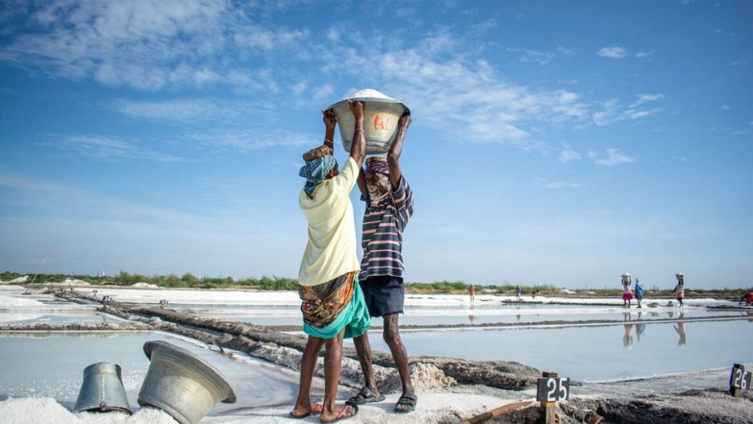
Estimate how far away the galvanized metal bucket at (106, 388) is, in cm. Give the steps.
Edge pixels: (72, 410), (131, 410)
Actual span ~ 32.0 cm
Span in the image = 131 - 72 = 59 px
Focal length ~ 560 px
Depth = focal length * actual span / span in the image = 560 * 32.0 / 59 = 303.7 cm
